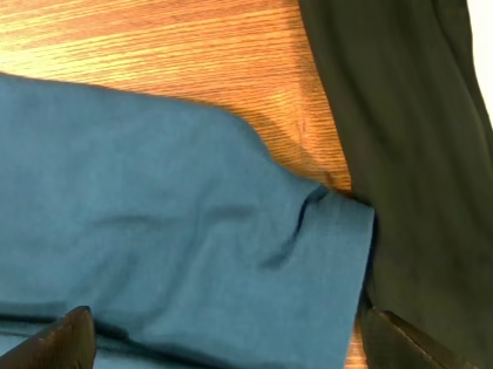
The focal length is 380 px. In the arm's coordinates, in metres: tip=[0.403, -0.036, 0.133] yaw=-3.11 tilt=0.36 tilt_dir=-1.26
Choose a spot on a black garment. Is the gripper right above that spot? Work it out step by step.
Black garment: pixel (467, 277)
Spot straight below the gripper: (262, 224)
Offset right in the image ~ 0.116 m
Offset up in the image ~ -0.024 m
Image right, in the arm's axes = (cos(yaw), sin(yaw)) = (cos(-3.11), sin(-3.11)) = (-1.000, -0.032)
Image up, in the arm's axes = (-sin(yaw), cos(yaw)) = (0.032, -1.000)
Move = offset right * image right + offset up * image up = 0.116 * (-1.000, -0.032) + (-0.024) * (0.032, -1.000) = (-0.117, 0.020) m
New position = tip + move = (0.403, -0.036) + (-0.117, 0.020) = (0.286, -0.016) m
Distance to move = sqrt((-0.117)**2 + 0.020**2) = 0.119 m
Lined up (within 0.02 m)? 0.119 >= 0.02, so no
